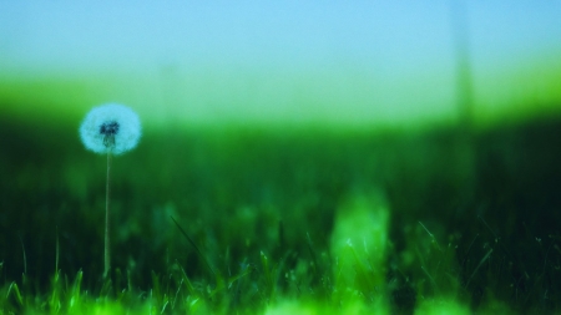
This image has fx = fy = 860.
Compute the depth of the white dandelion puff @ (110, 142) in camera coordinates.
67.6 centimetres
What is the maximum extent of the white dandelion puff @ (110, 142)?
13.7 centimetres
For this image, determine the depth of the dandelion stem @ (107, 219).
64.9 centimetres
